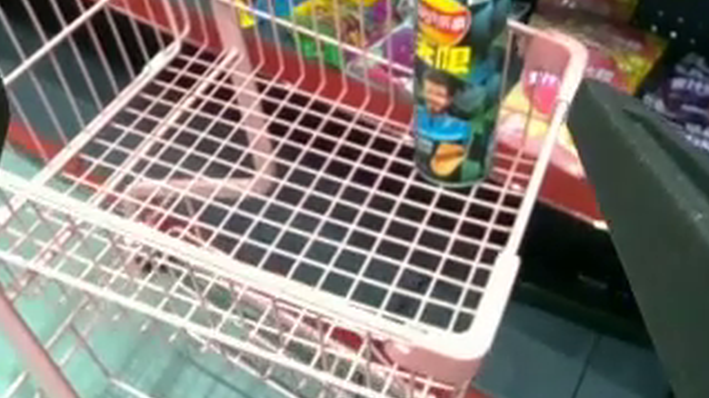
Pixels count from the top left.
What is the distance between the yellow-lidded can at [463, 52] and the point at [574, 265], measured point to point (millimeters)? Approximately 685 mm.
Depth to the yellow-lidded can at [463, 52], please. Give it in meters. Approximately 0.53 m.
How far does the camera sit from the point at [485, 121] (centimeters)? Approximately 58 cm.
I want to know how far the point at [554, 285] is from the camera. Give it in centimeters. Approximately 113 cm.
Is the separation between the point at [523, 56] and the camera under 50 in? Yes.
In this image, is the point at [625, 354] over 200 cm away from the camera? No.
